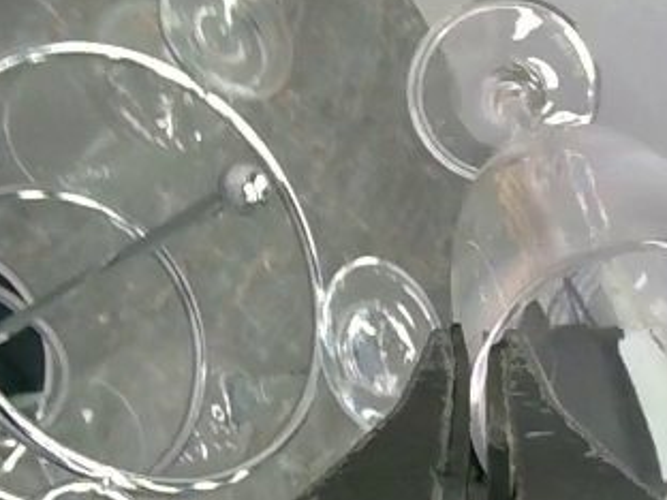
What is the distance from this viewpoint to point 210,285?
23.88 inches

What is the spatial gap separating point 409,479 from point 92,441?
1.546ft

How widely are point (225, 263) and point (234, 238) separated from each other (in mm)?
20

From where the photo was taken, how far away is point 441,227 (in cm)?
76.5

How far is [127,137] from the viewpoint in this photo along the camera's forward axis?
54.4 cm

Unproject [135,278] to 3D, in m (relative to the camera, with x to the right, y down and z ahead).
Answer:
(-0.113, 0.017, 0.575)

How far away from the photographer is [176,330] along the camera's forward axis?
0.581 metres

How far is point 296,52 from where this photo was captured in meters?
0.714

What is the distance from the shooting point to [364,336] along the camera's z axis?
13.83 inches

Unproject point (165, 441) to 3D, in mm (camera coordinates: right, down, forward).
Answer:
(-93, 110, 558)

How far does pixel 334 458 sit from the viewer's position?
628mm

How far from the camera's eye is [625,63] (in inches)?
31.49

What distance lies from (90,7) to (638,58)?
0.458 metres

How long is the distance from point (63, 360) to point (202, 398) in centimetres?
8.8

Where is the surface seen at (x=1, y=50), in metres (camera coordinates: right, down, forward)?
(-0.185, -0.114, 0.562)

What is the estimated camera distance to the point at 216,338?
59.9 cm

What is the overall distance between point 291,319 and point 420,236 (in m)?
0.154

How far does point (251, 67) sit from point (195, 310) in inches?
9.67
